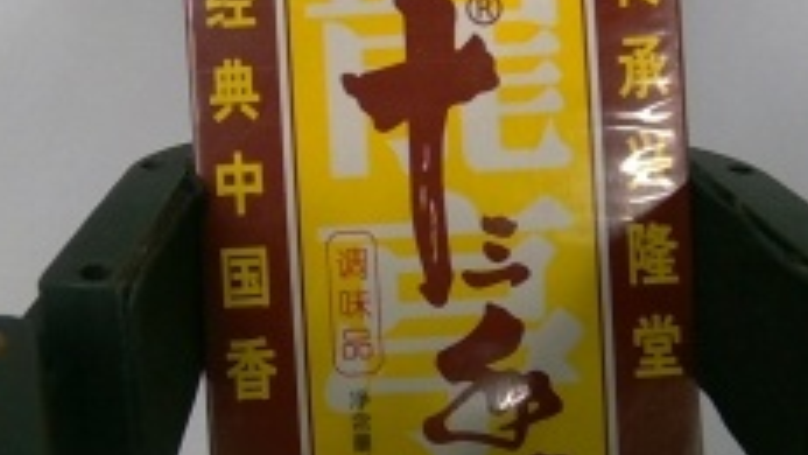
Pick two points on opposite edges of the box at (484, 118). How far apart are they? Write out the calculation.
Real size ~ 5.2 cm
Opposite edges: (197, 133), (679, 108)
Apparent size = sqrt((679 - 197)**2 + (133 - 108)**2) = 483 px
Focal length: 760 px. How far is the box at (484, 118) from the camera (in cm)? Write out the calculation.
Distance from the camera = focal length * real size / apparent size = 760 * 5.2 / 483 = 8.2 cm
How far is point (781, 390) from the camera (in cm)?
6.9
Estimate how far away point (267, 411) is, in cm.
8.2
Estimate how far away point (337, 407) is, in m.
0.082
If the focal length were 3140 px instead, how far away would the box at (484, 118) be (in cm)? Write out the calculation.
Distance from the camera = focal length * real size / apparent size = 3140 * 5.2 / 483 = 33.8 cm
